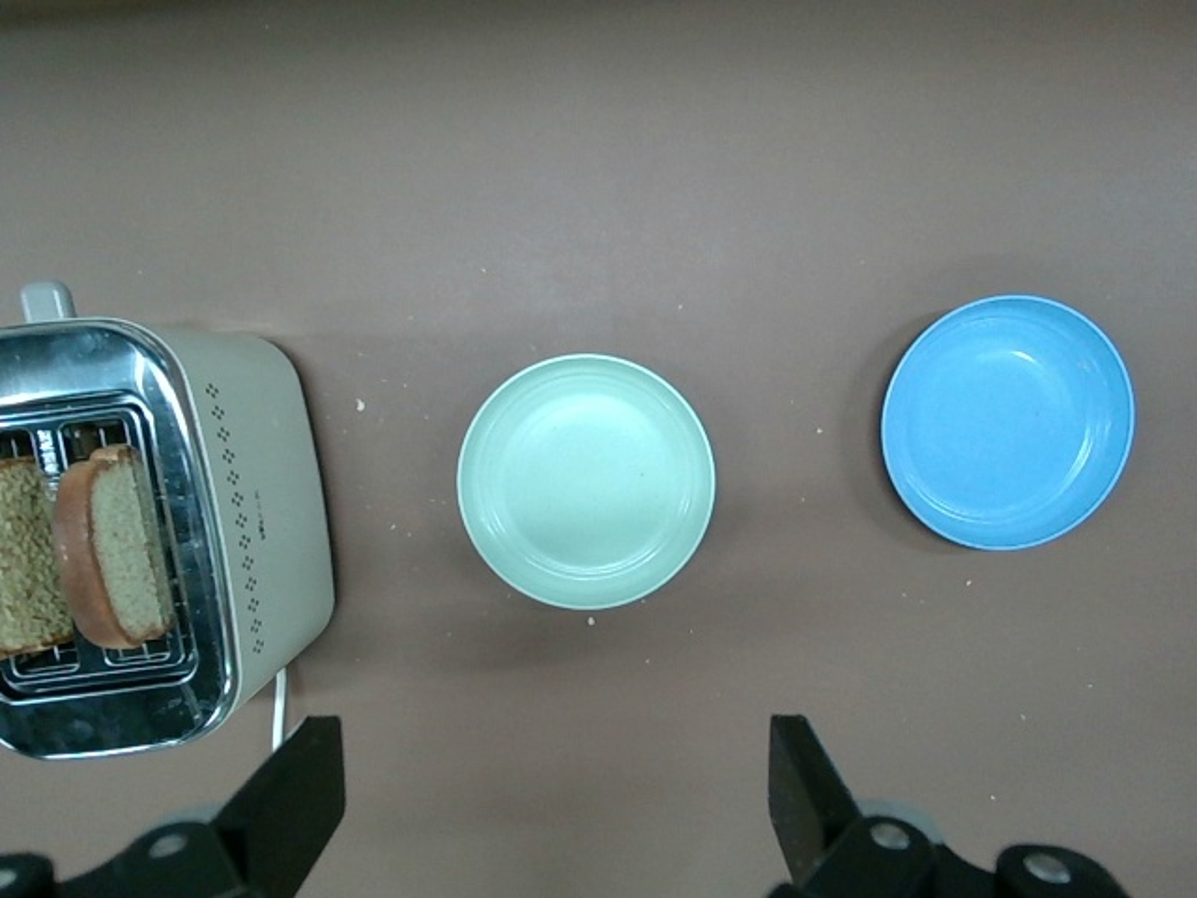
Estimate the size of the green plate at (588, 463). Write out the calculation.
Physical size ≈ 19.7 cm
Opposite edges: (459, 482), (713, 482)
Size in pixels = 713 - 459 = 254 px
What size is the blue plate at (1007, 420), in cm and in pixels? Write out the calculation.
Physical size ≈ 19.8 cm
Opposite edges: (1008, 296), (1008, 549)
Size in pixels = 549 - 296 = 253 px
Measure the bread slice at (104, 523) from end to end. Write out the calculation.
Physical size ≈ 10.4 cm
Opposite edges: (93, 452), (125, 646)
Size in pixels = √((125 - 93)² + (646 - 452)²) = 197 px
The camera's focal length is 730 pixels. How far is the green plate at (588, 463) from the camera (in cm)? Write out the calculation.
Depth = focal length · physical size / size in pixels = 730 · 19.7 / 254 = 56.6 cm
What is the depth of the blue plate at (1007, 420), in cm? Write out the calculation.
Depth = focal length · physical size / size in pixels = 730 · 19.8 / 253 = 57.1 cm
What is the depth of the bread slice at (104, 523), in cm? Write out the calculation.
Depth = focal length · physical size / size in pixels = 730 · 10.4 / 197 = 38.5 cm
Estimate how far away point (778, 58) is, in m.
0.552
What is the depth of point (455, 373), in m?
0.575
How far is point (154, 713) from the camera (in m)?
0.417
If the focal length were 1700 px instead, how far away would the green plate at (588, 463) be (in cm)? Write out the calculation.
Depth = focal length · physical size / size in pixels = 1700 · 19.7 / 254 = 131.9 cm
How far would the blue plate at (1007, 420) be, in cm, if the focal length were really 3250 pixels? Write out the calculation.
Depth = focal length · physical size / size in pixels = 3250 · 19.8 / 253 = 254.3 cm
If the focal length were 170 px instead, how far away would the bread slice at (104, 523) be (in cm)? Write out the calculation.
Depth = focal length · physical size / size in pixels = 170 · 10.4 / 197 = 9.0 cm
